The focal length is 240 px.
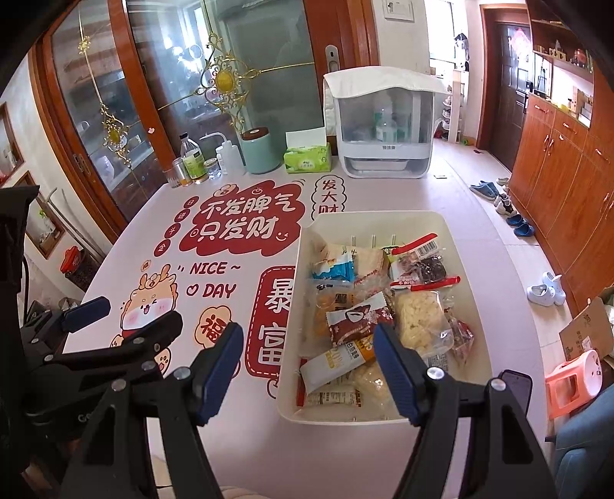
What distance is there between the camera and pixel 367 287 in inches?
12.95

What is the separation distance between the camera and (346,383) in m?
0.274

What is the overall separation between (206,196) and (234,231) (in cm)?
25.2

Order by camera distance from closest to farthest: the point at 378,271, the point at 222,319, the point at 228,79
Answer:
the point at 378,271 < the point at 222,319 < the point at 228,79

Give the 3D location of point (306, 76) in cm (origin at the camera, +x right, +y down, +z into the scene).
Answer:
(-0.4, -57.1, 54.9)

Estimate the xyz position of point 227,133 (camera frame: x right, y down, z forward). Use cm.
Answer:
(-28.6, -46.6, 71.1)

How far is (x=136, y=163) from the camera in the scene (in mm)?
1347

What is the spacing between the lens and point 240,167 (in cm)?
71.8

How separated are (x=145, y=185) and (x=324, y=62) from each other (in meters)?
1.653

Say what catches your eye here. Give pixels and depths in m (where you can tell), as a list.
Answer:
- white bin [466, 265]
- blue packet [334, 269]: 0.371 m
- pink stool [572, 378]
- pale rice-cake bag [420, 321]: 0.250 m
- brown packet [359, 321]: 0.280 m
- red-labelled dark packet [426, 265]: 0.300 m

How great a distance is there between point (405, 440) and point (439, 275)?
229 mm

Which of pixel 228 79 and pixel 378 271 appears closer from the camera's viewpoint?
pixel 378 271

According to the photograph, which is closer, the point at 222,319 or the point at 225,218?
the point at 222,319

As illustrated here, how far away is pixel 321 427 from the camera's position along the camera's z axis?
25.5cm

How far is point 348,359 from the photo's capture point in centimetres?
25.9

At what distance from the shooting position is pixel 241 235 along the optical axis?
1.714 ft

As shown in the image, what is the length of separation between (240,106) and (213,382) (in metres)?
0.812

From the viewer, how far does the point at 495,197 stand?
1489 millimetres
